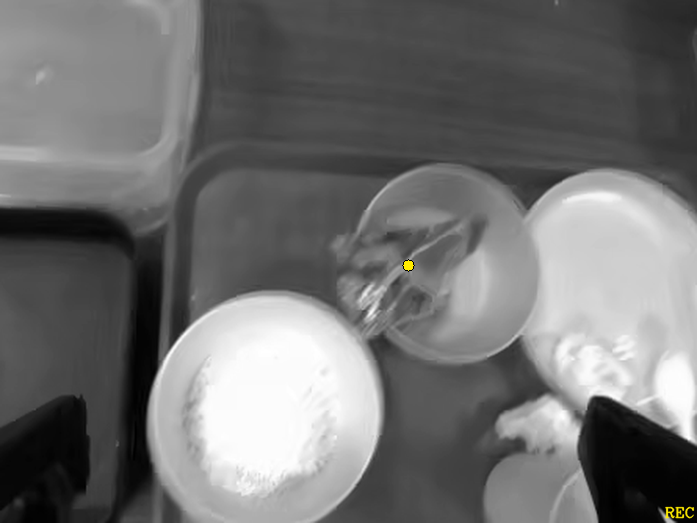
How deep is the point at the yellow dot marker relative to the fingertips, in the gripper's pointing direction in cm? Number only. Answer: 19.3
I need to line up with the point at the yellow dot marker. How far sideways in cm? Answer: right: 4.1
